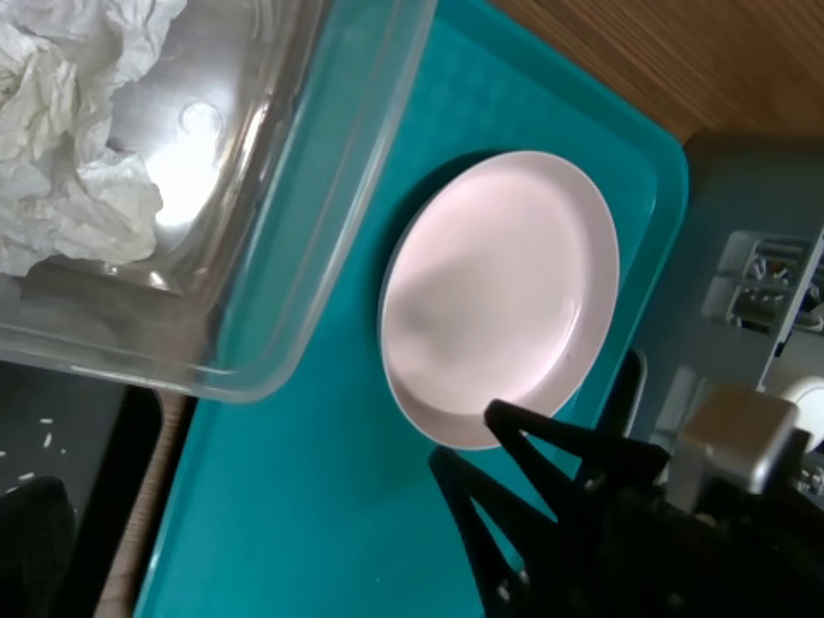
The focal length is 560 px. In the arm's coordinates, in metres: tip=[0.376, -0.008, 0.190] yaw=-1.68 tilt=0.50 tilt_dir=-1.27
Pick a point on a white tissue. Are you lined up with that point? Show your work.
White tissue: at (0, 71)
Where the gripper would land: (152, 284)
Error right in the image ≈ -0.048 m
Error up in the image ≈ 0.084 m
Image right, in the arm's axes = (cos(yaw), sin(yaw)) = (cos(-1.68), sin(-1.68)) = (-0.109, -0.994)
Image up, in the arm's axes = (-sin(yaw), cos(yaw)) = (0.994, -0.109)
Move = error right · image right + error up · image up = -0.048 · (-0.109, -0.994) + 0.084 · (0.994, -0.109) = (0.089, 0.039) m
Target = tip + move = (0.376, -0.008) + (0.089, 0.039) = (0.465, 0.031) m
Distance to move = √(0.089² + 0.039²) = 0.097 m
Lined up (within 0.02 m)? 0.097 ≥ 0.02, so no
